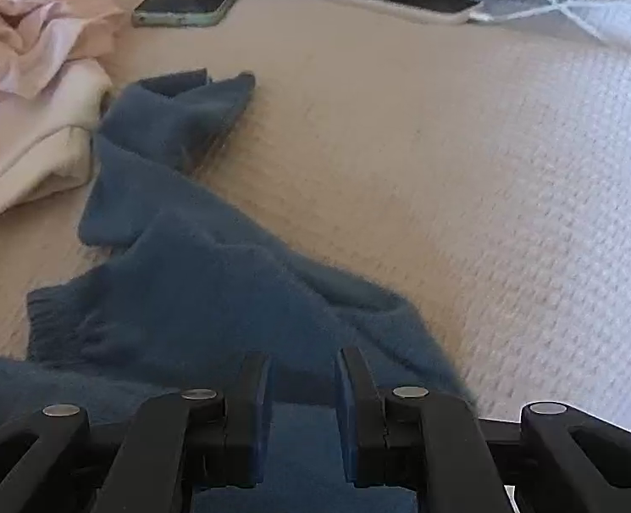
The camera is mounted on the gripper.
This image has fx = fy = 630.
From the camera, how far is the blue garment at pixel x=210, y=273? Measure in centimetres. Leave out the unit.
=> 26.9
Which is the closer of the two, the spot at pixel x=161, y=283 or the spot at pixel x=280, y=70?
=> spot at pixel x=161, y=283
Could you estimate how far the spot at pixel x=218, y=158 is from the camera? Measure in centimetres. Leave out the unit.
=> 36.7
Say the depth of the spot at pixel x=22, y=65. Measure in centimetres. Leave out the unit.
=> 39.1
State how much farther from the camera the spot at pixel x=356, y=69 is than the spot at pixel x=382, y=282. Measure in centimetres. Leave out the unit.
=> 11.3
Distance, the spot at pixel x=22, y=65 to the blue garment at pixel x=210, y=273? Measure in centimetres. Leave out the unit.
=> 24.3
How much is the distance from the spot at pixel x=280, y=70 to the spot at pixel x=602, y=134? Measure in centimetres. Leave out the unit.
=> 21.9
